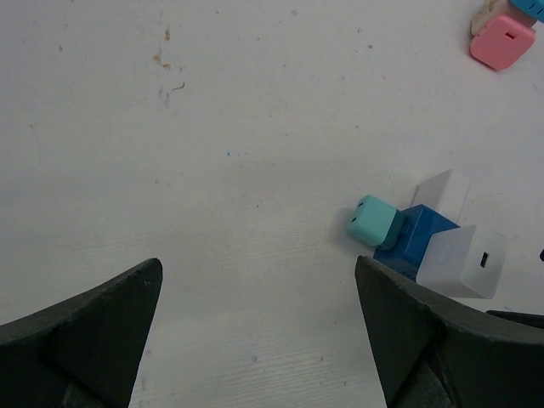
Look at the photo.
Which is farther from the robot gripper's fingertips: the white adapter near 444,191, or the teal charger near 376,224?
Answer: The white adapter
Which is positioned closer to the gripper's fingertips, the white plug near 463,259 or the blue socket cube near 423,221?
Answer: The white plug
